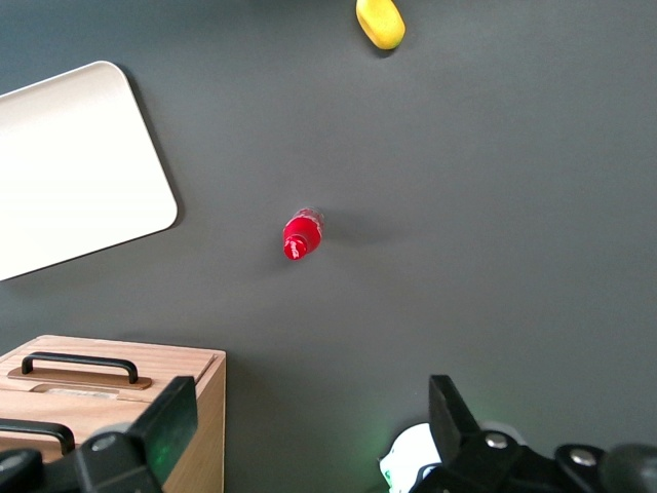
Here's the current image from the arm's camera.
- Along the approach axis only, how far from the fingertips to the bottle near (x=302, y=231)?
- Approximately 0.361 m.
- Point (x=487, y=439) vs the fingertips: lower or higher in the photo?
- Lower.
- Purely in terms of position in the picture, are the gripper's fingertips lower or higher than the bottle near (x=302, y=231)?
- Lower.
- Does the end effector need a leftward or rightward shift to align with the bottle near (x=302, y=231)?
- Left.
